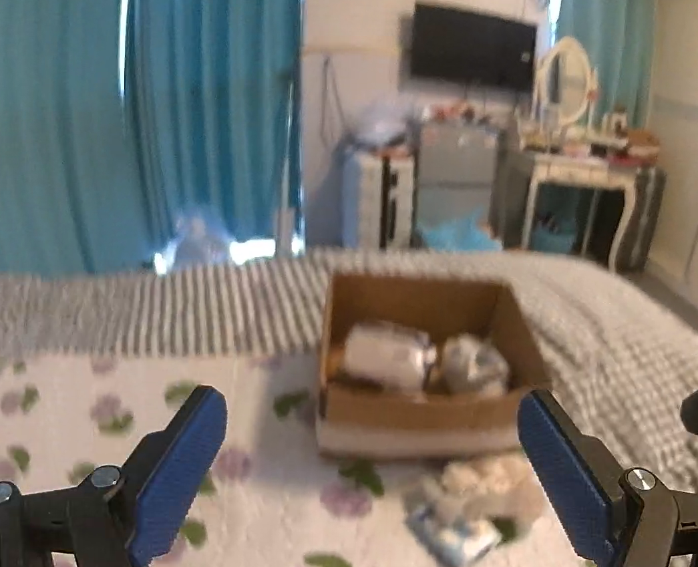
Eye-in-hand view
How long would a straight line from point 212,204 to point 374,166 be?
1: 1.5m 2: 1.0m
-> 2
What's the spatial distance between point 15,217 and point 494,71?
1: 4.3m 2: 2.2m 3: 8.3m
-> 2
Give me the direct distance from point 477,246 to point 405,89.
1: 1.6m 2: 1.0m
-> 2
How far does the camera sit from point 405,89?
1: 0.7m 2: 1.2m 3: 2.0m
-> 3
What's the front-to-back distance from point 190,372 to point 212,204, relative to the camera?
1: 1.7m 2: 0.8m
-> 1
